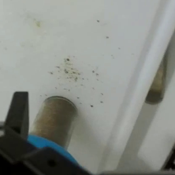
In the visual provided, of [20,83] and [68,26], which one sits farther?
[20,83]

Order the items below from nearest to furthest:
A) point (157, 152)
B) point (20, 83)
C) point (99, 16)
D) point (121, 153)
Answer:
point (99, 16) < point (20, 83) < point (121, 153) < point (157, 152)

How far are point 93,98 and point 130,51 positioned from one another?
69 mm

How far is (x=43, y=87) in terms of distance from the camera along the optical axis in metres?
0.343

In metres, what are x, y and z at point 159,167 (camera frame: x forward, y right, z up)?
(0.435, 0.094, -0.107)

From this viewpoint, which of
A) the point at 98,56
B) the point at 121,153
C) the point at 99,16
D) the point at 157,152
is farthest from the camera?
the point at 157,152

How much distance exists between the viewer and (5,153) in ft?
0.334

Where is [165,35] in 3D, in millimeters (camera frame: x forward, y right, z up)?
(294, 72, 49)

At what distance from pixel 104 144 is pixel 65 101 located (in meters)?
0.074

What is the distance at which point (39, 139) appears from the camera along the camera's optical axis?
25.7 cm

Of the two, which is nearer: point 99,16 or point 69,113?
point 99,16

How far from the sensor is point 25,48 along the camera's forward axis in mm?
321

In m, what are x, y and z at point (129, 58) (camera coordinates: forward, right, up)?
(0.311, 0.040, 0.029)

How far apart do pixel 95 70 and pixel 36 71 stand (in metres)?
0.065

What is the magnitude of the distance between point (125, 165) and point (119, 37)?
211 mm

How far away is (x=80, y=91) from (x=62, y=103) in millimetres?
23

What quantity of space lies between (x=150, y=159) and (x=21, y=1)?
0.882 ft

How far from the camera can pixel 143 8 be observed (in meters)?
0.282

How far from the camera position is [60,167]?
9.0 centimetres

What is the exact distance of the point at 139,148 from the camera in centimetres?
42.1

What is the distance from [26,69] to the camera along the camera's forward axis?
0.334 m

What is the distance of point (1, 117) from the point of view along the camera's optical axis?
0.379 meters

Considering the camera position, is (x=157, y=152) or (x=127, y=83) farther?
(x=157, y=152)
